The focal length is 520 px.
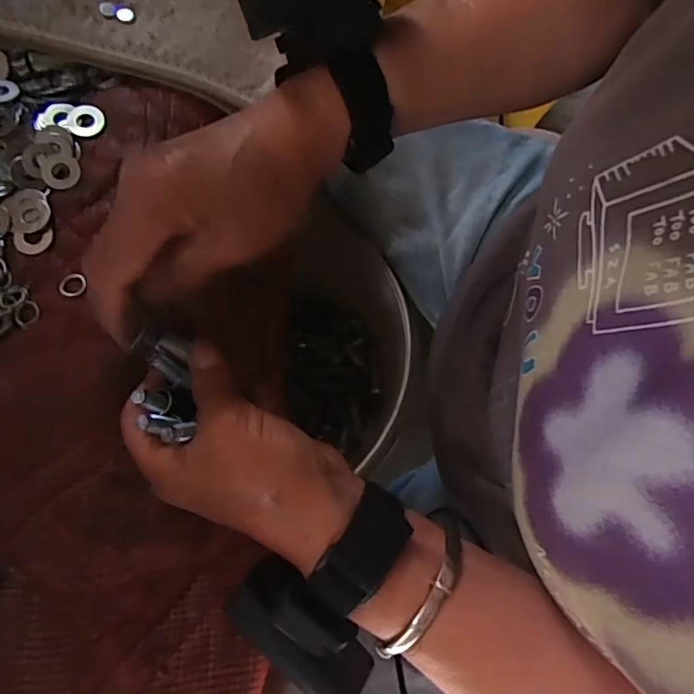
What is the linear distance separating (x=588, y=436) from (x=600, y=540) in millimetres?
34

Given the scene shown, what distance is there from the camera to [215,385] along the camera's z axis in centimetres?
25.6

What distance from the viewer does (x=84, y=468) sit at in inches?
10.70

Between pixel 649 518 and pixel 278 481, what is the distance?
0.138 metres

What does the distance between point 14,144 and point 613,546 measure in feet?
1.198

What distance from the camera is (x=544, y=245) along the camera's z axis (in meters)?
0.225

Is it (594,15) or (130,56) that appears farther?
(130,56)

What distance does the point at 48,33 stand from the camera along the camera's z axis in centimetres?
31.4

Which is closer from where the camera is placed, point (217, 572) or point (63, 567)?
point (63, 567)

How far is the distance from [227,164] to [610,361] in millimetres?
167

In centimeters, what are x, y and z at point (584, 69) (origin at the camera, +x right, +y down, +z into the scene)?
(12.3, -14.4, 26.6)

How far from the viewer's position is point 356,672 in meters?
0.238

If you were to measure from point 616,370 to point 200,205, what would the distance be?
17.1 cm

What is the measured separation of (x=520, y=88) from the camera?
0.268 meters

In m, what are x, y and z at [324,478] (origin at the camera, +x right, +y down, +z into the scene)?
(-0.010, 0.058, 0.234)

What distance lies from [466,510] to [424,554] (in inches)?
3.45

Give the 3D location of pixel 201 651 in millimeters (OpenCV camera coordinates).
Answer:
(-75, 156, 274)

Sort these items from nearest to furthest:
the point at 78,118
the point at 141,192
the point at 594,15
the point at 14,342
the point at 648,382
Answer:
1. the point at 648,382
2. the point at 141,192
3. the point at 594,15
4. the point at 14,342
5. the point at 78,118

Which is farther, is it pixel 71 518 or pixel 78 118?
pixel 78 118

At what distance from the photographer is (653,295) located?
0.565 feet

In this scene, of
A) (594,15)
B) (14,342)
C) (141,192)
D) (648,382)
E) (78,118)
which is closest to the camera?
(648,382)

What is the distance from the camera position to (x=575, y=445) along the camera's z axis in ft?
0.602

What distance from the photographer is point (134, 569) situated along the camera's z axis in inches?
10.60
